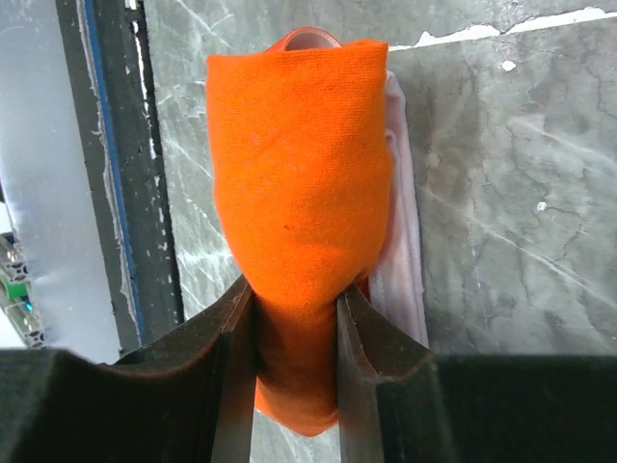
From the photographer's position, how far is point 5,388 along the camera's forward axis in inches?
1.26

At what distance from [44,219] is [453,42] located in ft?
1.67

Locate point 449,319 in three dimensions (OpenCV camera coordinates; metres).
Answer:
(0.045, 0.028, 0.132)

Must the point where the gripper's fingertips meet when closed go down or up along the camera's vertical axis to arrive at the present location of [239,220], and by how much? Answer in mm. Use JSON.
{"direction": "up", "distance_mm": 21}

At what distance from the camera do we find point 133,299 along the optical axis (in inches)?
12.64

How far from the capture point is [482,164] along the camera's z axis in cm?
11.4

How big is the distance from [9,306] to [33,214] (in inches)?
12.94

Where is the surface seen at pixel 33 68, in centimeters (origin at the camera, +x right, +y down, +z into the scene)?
(-25.0, -14.8, 37.9)

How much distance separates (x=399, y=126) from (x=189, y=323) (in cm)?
8.2

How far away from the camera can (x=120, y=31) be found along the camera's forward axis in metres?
0.25

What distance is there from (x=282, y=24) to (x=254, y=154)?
0.08 m

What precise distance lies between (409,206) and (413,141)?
0.02 meters

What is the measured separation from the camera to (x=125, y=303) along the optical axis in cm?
33.4

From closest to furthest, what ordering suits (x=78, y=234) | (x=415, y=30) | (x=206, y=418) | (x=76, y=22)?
1. (x=206, y=418)
2. (x=415, y=30)
3. (x=76, y=22)
4. (x=78, y=234)

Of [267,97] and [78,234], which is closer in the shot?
[267,97]

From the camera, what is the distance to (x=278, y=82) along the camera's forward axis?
9.7 centimetres

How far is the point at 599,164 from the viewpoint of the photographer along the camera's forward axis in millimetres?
94

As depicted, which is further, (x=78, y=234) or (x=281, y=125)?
(x=78, y=234)

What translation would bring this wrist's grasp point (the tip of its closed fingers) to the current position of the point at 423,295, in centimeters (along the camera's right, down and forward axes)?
(4.1, 0.3, -1.2)

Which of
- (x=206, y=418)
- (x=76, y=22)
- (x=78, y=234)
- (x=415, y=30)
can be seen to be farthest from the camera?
(x=78, y=234)

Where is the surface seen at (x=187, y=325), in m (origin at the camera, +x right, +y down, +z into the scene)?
(-0.027, 0.021, 0.094)

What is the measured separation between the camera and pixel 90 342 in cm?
46.3

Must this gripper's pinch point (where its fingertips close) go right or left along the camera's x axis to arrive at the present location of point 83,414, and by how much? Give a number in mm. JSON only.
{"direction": "left", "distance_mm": 17}

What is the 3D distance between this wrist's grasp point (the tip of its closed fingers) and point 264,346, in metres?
0.03

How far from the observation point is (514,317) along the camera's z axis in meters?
0.12

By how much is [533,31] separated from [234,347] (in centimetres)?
10.1

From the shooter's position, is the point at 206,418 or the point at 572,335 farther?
the point at 572,335
